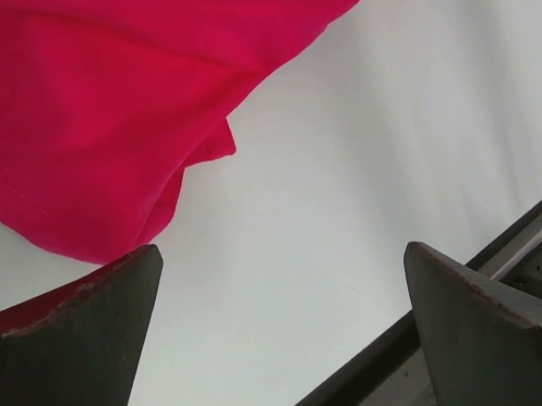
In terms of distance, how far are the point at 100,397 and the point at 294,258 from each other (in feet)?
0.670

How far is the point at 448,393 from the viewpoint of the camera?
0.362ft

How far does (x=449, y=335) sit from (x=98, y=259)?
17.3cm

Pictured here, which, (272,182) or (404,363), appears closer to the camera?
(272,182)

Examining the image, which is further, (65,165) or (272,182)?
(272,182)

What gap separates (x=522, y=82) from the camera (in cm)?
46.6

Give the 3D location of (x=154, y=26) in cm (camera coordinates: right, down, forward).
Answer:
(-6.4, -9.7, 23.6)

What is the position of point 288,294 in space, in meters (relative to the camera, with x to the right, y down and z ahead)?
(0.012, 0.064, 0.296)

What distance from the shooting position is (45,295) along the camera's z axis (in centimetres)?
9.9

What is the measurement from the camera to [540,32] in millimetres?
488

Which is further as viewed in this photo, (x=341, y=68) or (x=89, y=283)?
(x=341, y=68)

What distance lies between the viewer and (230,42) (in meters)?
0.261

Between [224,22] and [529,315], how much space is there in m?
0.233

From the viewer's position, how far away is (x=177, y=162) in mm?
236

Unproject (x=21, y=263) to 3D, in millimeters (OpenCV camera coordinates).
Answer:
(-123, 30, 212)

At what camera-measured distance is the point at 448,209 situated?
0.393 metres

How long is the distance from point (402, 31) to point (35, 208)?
311 millimetres

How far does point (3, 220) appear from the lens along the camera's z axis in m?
0.203

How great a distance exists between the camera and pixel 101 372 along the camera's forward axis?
10.4 cm

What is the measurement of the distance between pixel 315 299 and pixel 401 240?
0.329ft

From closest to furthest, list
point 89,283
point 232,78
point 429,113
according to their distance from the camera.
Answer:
point 89,283 → point 232,78 → point 429,113

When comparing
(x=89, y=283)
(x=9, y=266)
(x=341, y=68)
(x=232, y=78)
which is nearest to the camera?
(x=89, y=283)

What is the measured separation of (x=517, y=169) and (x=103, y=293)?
0.478 metres
